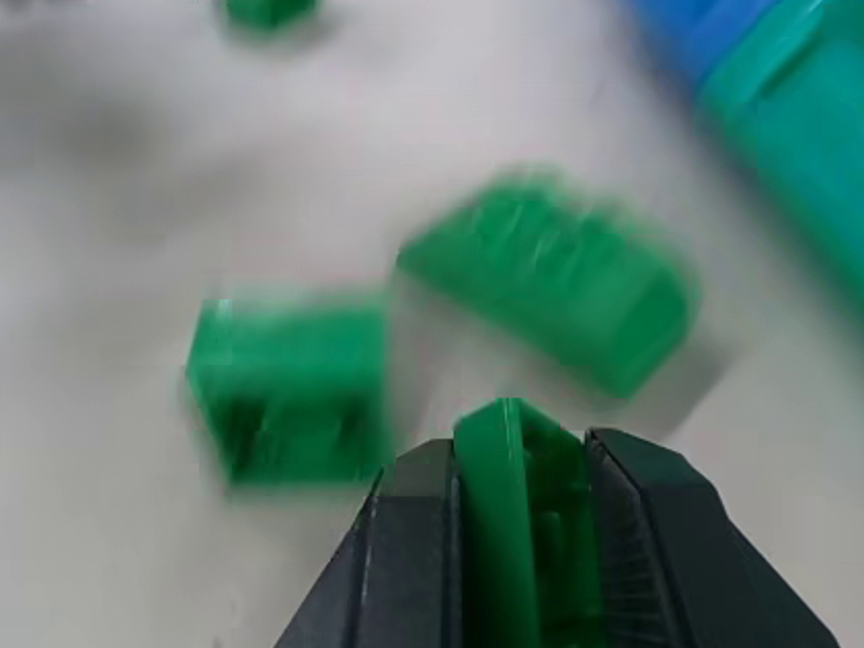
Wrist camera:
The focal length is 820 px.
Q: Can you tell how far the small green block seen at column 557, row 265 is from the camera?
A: Estimated at 16.8cm.
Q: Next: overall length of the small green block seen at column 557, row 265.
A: It's 5.6cm long.
